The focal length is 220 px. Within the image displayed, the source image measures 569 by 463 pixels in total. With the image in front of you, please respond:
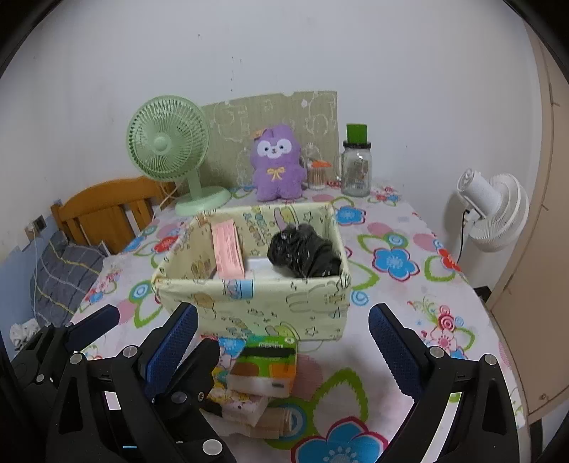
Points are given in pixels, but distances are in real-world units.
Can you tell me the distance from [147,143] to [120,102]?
416mm

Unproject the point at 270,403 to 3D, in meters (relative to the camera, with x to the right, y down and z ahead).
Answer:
(-0.012, 0.157, 0.175)

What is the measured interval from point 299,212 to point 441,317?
247 mm

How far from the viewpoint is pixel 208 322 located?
8.59 inches

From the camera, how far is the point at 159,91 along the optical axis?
1.655 feet

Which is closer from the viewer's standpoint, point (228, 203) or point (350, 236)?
point (350, 236)

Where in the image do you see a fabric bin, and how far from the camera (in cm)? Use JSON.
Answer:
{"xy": [270, 302], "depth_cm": 19.0}

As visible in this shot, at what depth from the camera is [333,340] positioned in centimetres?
23.0

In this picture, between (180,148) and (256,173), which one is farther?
(256,173)

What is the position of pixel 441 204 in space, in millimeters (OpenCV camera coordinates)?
(601, -151, 665)

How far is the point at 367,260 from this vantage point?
1.103ft

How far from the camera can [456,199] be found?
0.644 meters

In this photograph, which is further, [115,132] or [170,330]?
[115,132]

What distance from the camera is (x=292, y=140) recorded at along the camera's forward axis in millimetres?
549

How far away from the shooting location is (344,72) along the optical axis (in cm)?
47.0

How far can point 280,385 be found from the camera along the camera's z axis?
152 millimetres

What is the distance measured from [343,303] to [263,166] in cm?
44.6

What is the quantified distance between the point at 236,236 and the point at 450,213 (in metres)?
0.828
